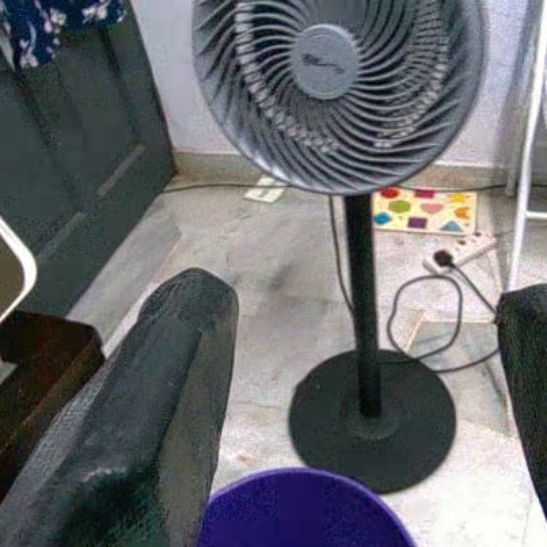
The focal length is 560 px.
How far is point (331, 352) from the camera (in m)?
1.10
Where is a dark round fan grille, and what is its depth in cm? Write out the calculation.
Position in the image: (338, 63)
Edges: (198, 74), (479, 74)
Span in the image = 479 - 198 = 281 px
True span ~ 24.7 cm
Distance from the camera = focal length * true span / span in the image = 560 * 24.7 / 281 = 49.2 cm
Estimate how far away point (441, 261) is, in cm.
121.6
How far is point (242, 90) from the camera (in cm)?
51.0
